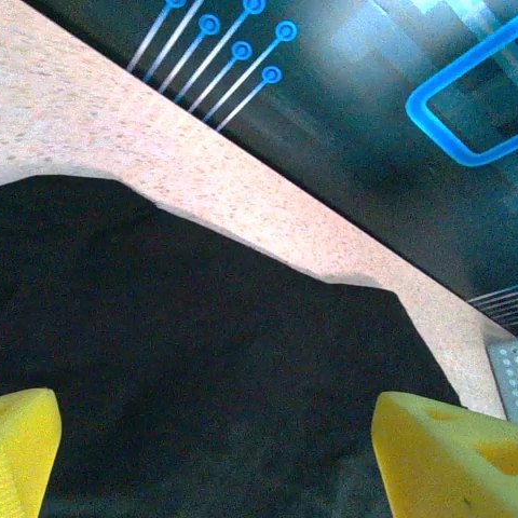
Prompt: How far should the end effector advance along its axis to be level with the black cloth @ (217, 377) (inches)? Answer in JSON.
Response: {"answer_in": 6.3}

